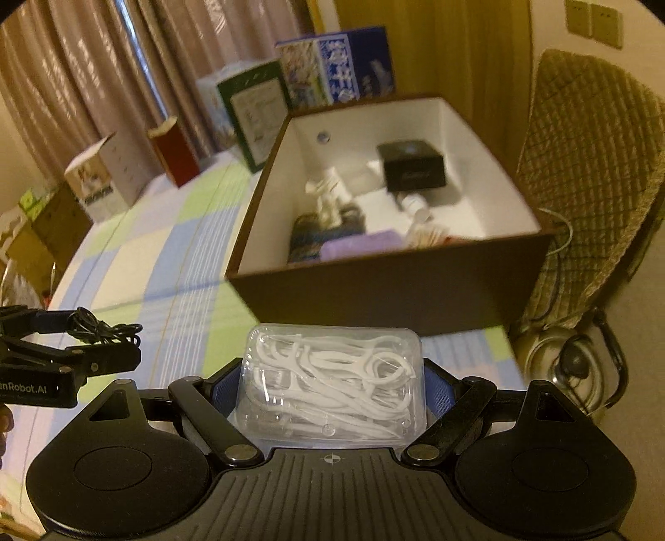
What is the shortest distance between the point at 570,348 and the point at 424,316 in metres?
0.271

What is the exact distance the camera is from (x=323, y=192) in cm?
38.0

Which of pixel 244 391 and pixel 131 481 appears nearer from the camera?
pixel 131 481

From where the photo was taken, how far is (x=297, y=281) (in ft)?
0.722

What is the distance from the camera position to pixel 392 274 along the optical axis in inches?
8.34

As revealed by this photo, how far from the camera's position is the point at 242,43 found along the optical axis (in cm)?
102.8

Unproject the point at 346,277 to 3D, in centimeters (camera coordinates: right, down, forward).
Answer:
(1.1, -0.7, 21.6)

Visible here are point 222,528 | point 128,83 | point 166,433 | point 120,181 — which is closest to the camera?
point 222,528

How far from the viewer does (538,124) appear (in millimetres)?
549

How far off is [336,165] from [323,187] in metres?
0.143

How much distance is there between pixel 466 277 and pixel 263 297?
0.154 metres

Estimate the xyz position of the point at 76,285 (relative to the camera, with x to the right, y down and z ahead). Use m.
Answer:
(-0.545, -0.005, 0.499)

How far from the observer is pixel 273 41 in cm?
108.2

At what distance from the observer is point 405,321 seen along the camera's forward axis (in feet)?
0.852

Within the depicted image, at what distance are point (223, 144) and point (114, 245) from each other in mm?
363

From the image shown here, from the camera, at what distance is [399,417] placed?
112 millimetres

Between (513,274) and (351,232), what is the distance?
0.201 meters

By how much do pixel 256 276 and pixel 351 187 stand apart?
29.1 centimetres

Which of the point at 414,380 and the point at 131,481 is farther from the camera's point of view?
the point at 414,380

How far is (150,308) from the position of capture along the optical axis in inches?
15.69

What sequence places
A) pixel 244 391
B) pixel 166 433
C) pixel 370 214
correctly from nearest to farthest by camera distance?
1. pixel 166 433
2. pixel 244 391
3. pixel 370 214

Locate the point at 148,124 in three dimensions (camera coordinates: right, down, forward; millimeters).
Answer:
(-936, -835, 1229)

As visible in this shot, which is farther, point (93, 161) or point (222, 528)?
point (93, 161)
